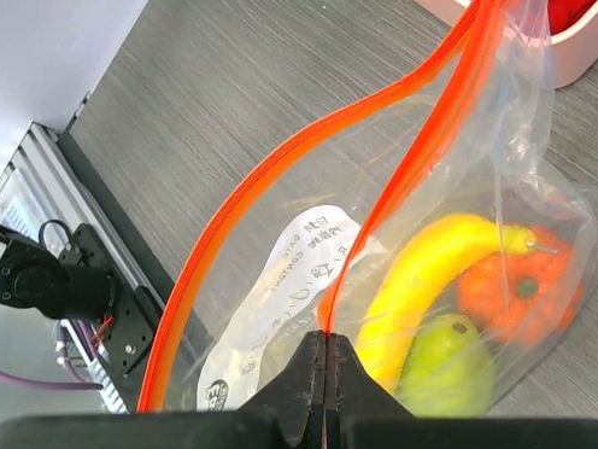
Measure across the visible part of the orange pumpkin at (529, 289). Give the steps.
Real size ~ 7.2 cm
Opposite edges: (479, 322), (568, 265)
Size in the image = sqrt((568 - 479)**2 + (322 - 265)**2) = 106 px
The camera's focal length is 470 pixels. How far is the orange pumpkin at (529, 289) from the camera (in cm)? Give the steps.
Distance from the camera = focal length * real size / size in the image = 470 * 7.2 / 106 = 31.9 cm
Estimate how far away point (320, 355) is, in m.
0.120
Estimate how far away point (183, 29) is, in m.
0.544
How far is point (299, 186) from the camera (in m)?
0.448
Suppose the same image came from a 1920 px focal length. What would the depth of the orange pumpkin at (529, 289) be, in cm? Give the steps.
Distance from the camera = focal length * real size / size in the image = 1920 * 7.2 / 106 = 130.4 cm
